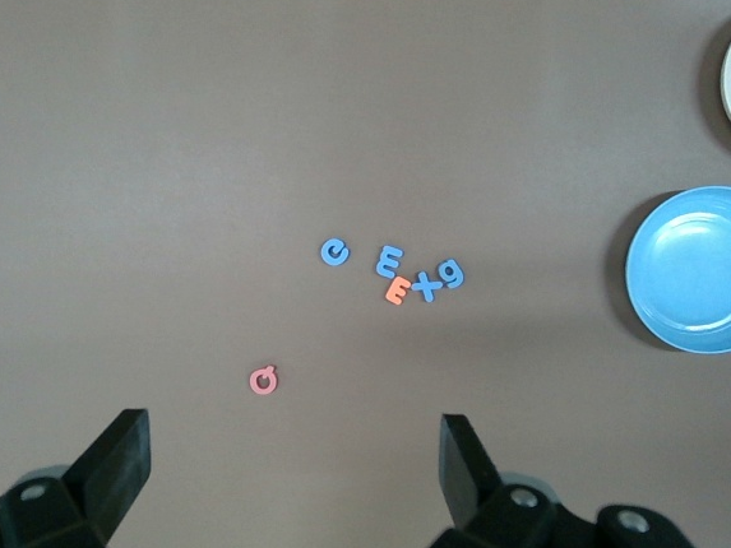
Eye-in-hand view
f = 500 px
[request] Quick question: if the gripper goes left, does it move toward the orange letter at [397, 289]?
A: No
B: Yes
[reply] A
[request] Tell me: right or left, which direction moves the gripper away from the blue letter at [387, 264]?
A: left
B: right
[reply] A
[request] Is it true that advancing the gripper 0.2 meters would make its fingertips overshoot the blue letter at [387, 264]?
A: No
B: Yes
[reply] A
